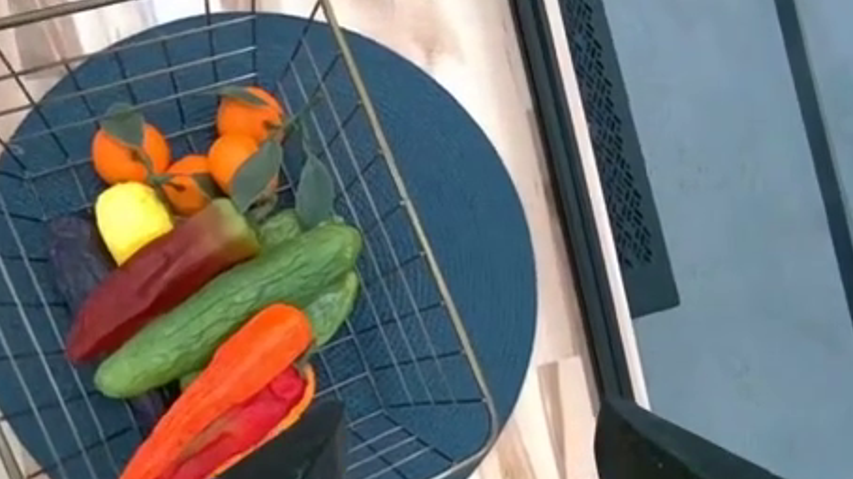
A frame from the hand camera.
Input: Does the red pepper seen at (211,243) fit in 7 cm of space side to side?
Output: Yes.
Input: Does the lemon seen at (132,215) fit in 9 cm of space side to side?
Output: Yes.
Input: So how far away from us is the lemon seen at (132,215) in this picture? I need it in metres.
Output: 0.354 m.
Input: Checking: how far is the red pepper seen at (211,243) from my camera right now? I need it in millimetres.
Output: 339 mm.
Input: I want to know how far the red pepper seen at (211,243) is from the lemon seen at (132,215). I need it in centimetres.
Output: 5.7 cm.
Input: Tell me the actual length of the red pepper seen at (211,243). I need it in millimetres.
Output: 118 mm.
